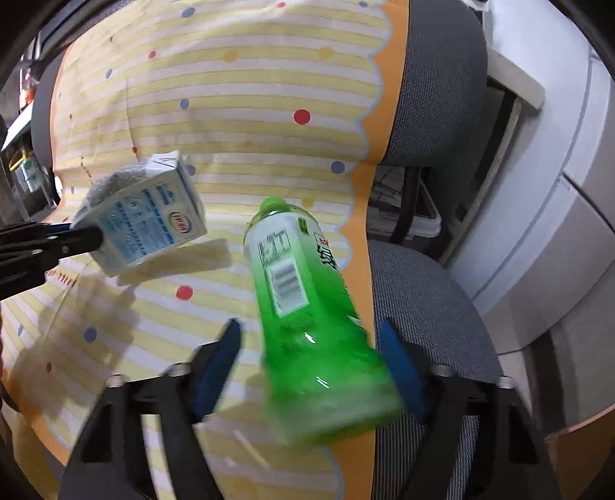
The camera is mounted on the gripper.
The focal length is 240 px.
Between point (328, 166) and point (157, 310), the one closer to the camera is point (157, 310).
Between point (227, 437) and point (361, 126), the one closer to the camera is point (227, 437).
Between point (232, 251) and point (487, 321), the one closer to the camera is point (232, 251).
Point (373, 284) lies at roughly 20.9 centimetres from the camera.
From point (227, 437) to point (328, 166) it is 25.8 centimetres.
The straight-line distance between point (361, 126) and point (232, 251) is 17.8 centimetres.
